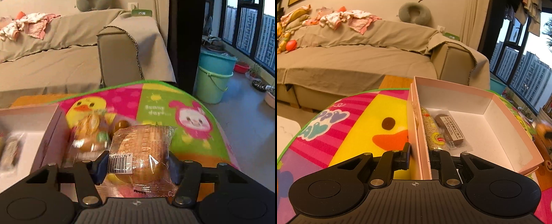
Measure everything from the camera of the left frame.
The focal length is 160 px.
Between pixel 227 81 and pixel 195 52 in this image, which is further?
pixel 227 81

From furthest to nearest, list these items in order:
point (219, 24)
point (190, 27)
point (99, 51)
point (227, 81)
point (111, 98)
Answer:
point (219, 24), point (227, 81), point (190, 27), point (99, 51), point (111, 98)

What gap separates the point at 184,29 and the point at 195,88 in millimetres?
595

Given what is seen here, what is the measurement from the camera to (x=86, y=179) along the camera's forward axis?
71 millimetres

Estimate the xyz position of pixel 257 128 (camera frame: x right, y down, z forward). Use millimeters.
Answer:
(1058, 134, 1077)

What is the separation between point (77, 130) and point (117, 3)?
1.267 metres

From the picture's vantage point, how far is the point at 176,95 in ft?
1.231

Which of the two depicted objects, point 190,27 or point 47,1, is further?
point 47,1

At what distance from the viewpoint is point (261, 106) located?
4.332 feet

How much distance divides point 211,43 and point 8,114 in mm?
3377

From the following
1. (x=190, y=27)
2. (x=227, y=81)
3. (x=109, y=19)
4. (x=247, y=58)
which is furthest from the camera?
(x=247, y=58)

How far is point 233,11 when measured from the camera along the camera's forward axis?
226.0 centimetres

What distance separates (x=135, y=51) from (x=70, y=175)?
21.66 inches

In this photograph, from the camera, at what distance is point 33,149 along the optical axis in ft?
0.799

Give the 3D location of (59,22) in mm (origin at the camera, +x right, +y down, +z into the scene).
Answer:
(-621, -718, 1000)

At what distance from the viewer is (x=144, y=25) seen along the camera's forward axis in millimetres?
579

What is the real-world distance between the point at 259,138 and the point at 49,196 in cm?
140.4

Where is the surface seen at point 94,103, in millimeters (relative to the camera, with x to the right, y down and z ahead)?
(-100, -19, 357)

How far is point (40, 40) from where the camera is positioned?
1.052m

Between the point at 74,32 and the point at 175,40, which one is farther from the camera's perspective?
the point at 74,32

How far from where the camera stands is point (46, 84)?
2.164 ft

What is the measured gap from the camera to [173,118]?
0.994ft

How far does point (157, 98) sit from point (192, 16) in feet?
2.538
